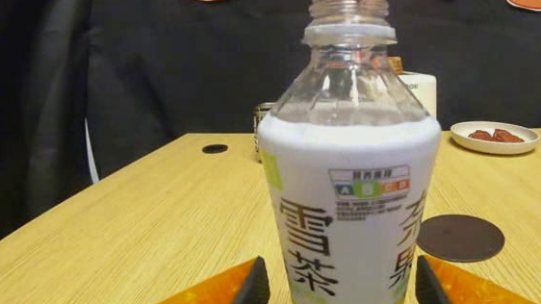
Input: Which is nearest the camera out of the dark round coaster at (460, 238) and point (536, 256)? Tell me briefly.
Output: Point (536, 256), by the look of it.
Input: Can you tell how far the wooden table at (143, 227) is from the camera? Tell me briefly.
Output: 350 millimetres or so.
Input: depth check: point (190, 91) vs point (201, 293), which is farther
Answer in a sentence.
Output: I'd go with point (190, 91).
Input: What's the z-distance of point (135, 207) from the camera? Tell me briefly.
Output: About 402 millimetres from the camera.
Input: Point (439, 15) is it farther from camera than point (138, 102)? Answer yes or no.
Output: No
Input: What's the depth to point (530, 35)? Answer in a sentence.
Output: It's 561 millimetres away.
